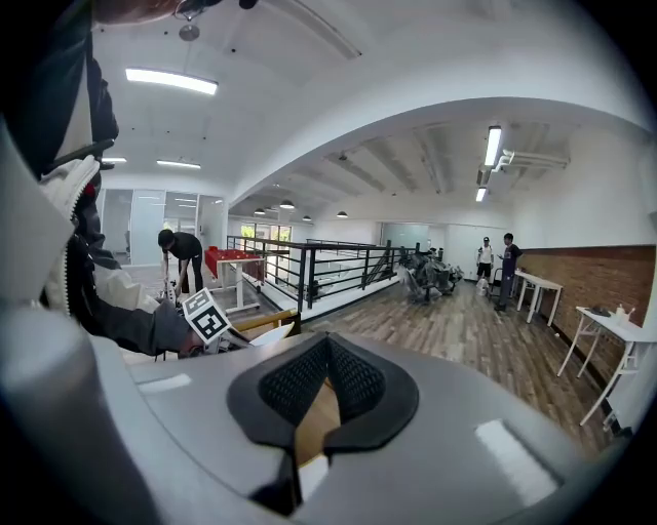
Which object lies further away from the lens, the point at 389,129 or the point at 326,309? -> The point at 326,309.
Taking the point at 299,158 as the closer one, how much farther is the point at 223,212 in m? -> Approximately 2.78m.
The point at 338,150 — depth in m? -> Approximately 1.59m.
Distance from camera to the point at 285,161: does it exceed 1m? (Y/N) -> Y.
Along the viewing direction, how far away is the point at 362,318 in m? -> Approximately 2.11m.
